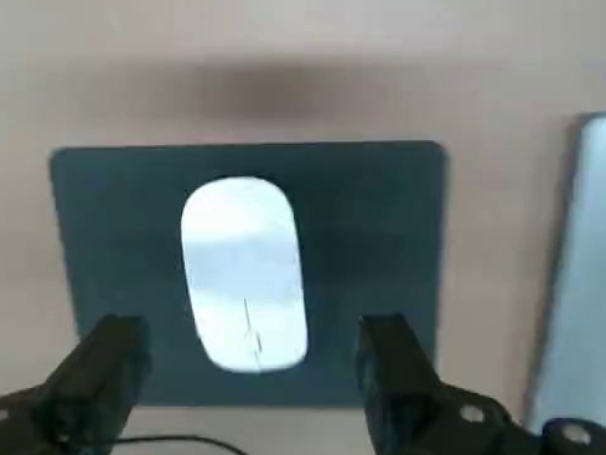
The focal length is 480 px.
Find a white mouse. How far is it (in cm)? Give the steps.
Position in the image: (241, 253)
Edge pixels: (187, 282), (301, 268)
Apparent size = sqrt((301 - 187)^2 + (282 - 268)^2) = 115 px
Physical size ≈ 5.5 cm
Distance from the camera = focal length * physical size / apparent size = 480 * 5.5 / 115 = 23.0 cm
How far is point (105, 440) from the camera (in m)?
0.104
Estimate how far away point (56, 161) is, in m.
0.246
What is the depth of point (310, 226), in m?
0.249
